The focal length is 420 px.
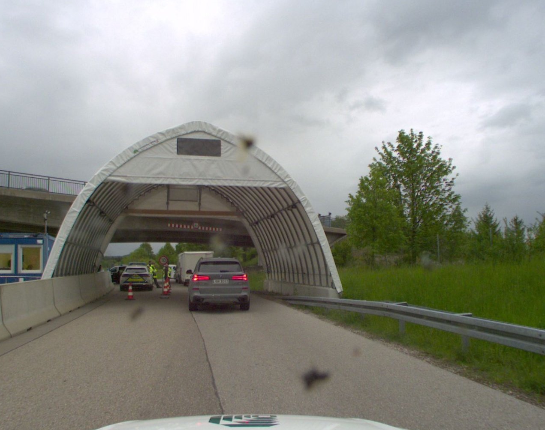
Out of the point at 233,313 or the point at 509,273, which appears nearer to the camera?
the point at 509,273

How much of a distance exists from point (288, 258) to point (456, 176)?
16746 mm

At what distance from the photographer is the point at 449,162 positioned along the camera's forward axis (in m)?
32.6

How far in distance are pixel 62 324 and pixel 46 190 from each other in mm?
21156

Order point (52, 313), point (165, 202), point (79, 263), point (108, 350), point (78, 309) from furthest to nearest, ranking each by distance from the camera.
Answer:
point (165, 202), point (79, 263), point (78, 309), point (52, 313), point (108, 350)

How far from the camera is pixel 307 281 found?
19.7 meters

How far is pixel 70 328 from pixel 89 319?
1.81 meters

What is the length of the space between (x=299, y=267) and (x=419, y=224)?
14.8 meters

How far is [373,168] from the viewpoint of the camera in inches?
1260

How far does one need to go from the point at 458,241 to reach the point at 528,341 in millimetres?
27346

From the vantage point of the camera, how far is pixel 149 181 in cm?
1465

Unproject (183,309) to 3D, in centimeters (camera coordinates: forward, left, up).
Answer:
(1360, 305, -316)

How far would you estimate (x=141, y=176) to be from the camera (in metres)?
14.5

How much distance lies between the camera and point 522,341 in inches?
214

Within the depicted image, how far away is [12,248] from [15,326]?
9.24m

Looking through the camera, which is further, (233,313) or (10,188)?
(10,188)

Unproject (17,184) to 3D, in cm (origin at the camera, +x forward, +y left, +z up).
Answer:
(2695, 1724, 204)

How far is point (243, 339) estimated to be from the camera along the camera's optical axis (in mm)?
8196

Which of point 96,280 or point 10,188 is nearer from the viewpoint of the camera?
point 96,280

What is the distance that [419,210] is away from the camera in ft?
99.1

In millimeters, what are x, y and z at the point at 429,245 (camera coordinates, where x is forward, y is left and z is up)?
(32446, -11631, -2402)

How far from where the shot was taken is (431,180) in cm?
3159

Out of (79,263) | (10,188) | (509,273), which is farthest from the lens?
(10,188)
